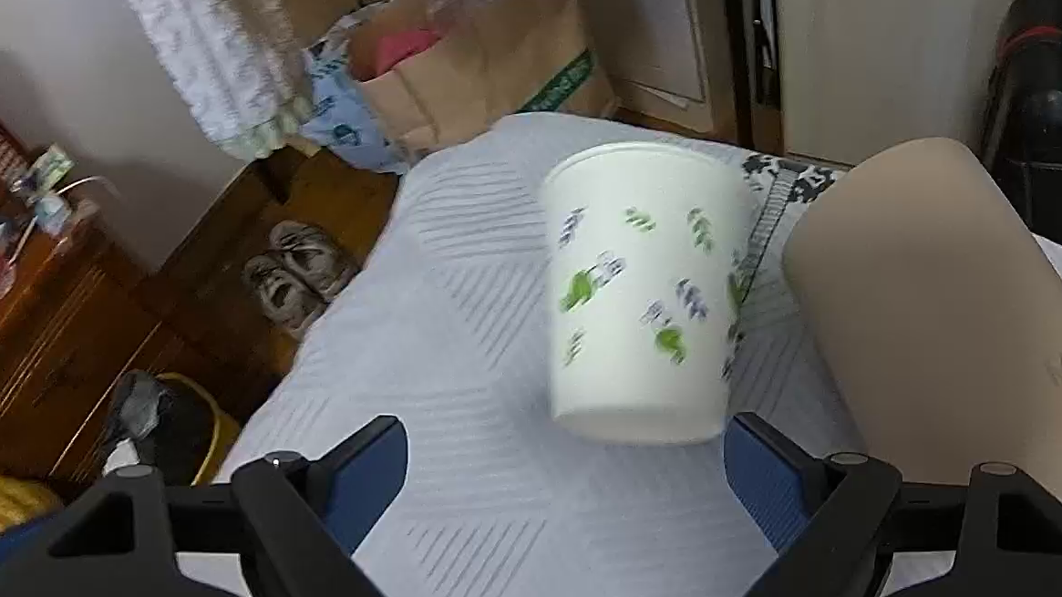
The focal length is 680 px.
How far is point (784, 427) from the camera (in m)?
0.21
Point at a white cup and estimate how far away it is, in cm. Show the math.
Location: (647, 224)
Opposite edges: (648, 142), (648, 443)
Apparent size = 443 − 142 = 301 px
True size ≈ 9.0 cm
Depth = focal length × true size / apparent size = 680 × 9.0 / 301 = 20.3 cm
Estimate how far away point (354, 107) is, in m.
1.00
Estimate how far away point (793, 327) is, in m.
0.23
